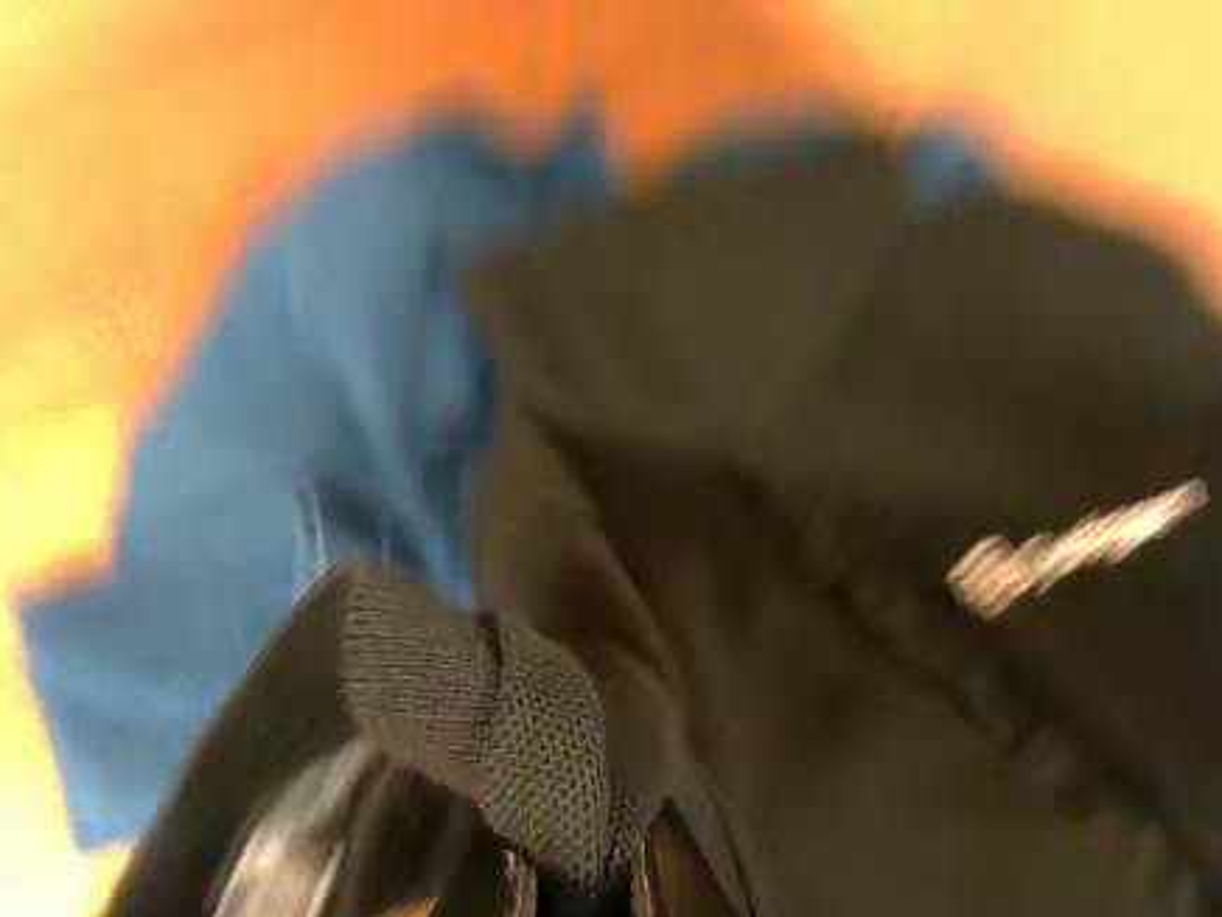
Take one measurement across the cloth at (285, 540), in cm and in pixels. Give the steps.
Real size: about 25.6 cm
Opposite edges: (89, 846), (530, 160)
Size in pixels = sqrt((530 - 89)^2 + (846 - 160)^2) = 816 px
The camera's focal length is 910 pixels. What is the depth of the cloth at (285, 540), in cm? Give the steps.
Distance = focal length * real size / size in pixels = 910 * 25.6 / 816 = 28.5 cm
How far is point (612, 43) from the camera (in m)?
0.401
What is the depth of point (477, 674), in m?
0.089
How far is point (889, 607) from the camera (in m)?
0.288
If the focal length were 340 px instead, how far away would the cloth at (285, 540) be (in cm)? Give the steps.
Distance = focal length * real size / size in pixels = 340 * 25.6 / 816 = 10.7 cm
